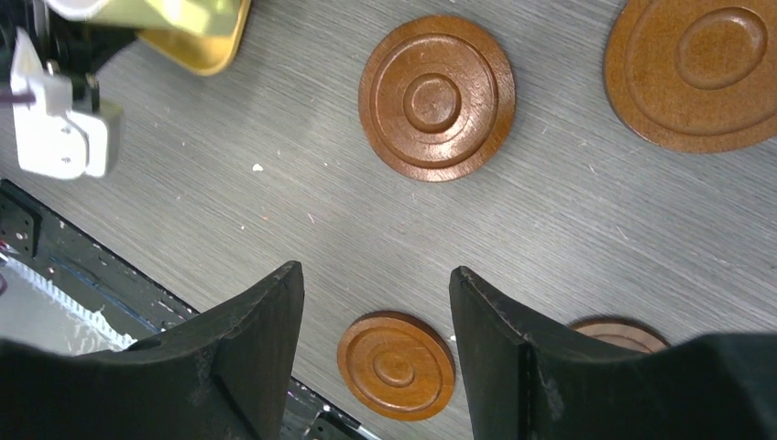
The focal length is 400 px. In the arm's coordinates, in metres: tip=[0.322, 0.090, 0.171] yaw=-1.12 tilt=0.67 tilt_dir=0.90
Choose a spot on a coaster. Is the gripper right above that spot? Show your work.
Coaster: at (438, 84)
Going straight down, the gripper lands at: (448, 192)
Error right in the picture ≈ -0.009 m
Error up in the picture ≈ 0.075 m
Picture right, in the arm's axes = (cos(yaw), sin(yaw)) = (cos(-1.12), sin(-1.12)) = (0.436, -0.900)
Picture up, in the arm's axes = (-sin(yaw), cos(yaw)) = (0.900, 0.436)
Move = error right × picture right + error up × picture up = -0.009 × (0.436, -0.900) + 0.075 × (0.900, 0.436) = (0.064, 0.041) m
New position = tip + move = (0.322, 0.090) + (0.064, 0.041) = (0.386, 0.131) m
Length of the move = √(0.064² + 0.041²) = 0.076 m
Lined up (within 0.02 m)? 0.076 ≥ 0.02, so no
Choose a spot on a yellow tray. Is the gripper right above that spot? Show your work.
Yellow tray: at (203, 54)
Going straight down, the gripper lands at: (448, 192)
Error right in the picture ≈ -0.205 m
Error up in the picture ≈ 0.104 m
Picture right, in the arm's axes = (cos(yaw), sin(yaw)) = (cos(-1.12), sin(-1.12)) = (0.436, -0.900)
Picture up, in the arm's axes = (-sin(yaw), cos(yaw)) = (0.900, 0.436)
Move = error right × picture right + error up × picture up = -0.205 × (0.436, -0.900) + 0.104 × (0.900, 0.436) = (0.004, 0.230) m
New position = tip + move = (0.322, 0.090) + (0.004, 0.230) = (0.326, 0.320) m
Length of the move = √(0.004² + 0.230²) = 0.230 m
Lined up (within 0.02 m)? 0.230 ≥ 0.02, so no
